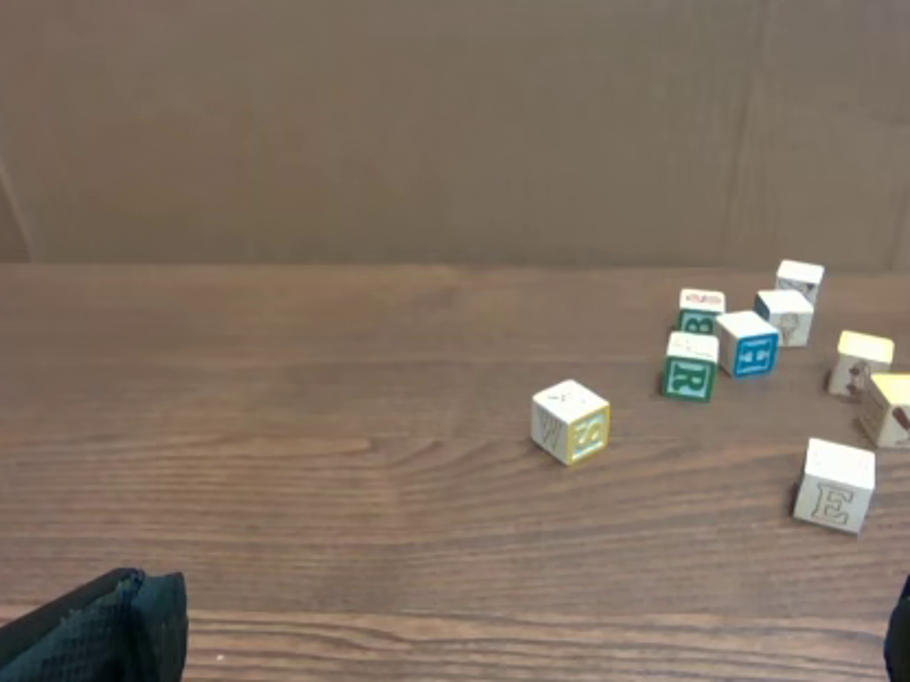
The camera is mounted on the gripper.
An arrow drawn on the photo from the white printed cube near (566, 408) to the cream cube near (865, 349) points which way horizontally, right or left? right
After swapping the positions of the white printed cube near (566, 408) and the cream cube near (865, 349) in an editor, which side of the cream cube near (865, 349) is the white printed cube near (566, 408) on, right or left? right
